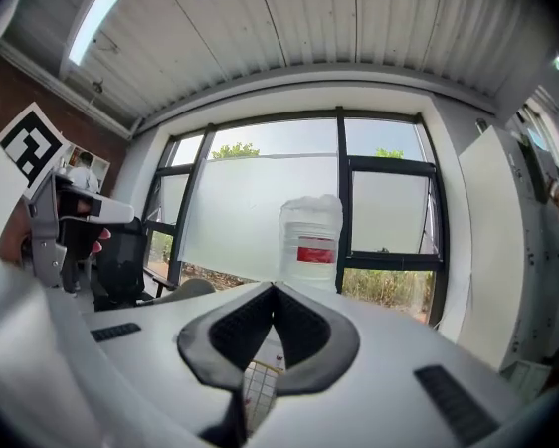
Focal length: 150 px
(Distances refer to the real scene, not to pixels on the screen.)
Estimate the distance that separates pixel [197, 207] and pixel [201, 205]. A rough figure will do. Reply in plain English.
The segment joining pixel [197, 207] and pixel [201, 205] has a length of 7 cm.
Of pixel [329, 152] and pixel [197, 207], which lies nearer to the camera? Reply in plain English.
Of pixel [329, 152] and pixel [197, 207], the one in front from the camera's view is pixel [329, 152].
Judge whether pixel [348, 182] lies more than 200 cm away from the camera.
no
Looking at this photo, would you say pixel [373, 93] is nearer to the camera than pixel [334, 214]?
no
the depth at pixel [201, 205]? A rough figure will do. Reply in plain English.
Pixel [201, 205] appears at a camera distance of 159 cm.
If I'm looking through this camera, how far away is pixel [333, 277]? A rough figure will do. Reply in plain English.
The camera sees pixel [333, 277] at a depth of 60 cm.
What is the direct line distance between pixel [348, 182] and pixel [329, 152]? A rough figure will do. Reply in plain English.
Between pixel [348, 182] and pixel [329, 152], the distance is 39 cm.
